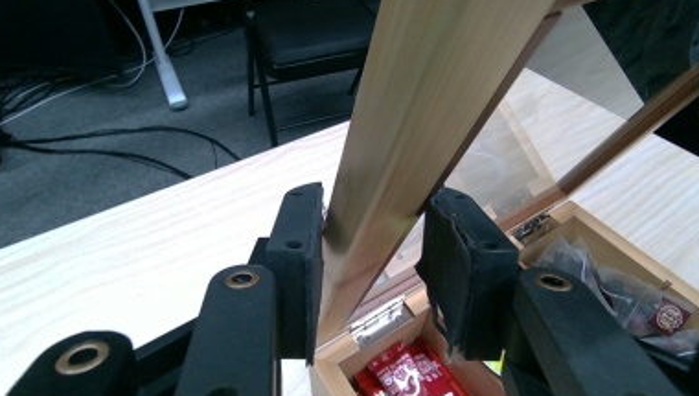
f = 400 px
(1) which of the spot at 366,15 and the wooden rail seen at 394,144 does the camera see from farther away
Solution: spot at 366,15
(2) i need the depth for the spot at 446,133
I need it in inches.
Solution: 2.9
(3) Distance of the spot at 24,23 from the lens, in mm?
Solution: 1394
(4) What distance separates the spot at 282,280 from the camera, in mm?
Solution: 77
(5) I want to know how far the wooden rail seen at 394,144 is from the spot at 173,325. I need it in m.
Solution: 0.293
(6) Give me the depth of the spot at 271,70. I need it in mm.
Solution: 1076
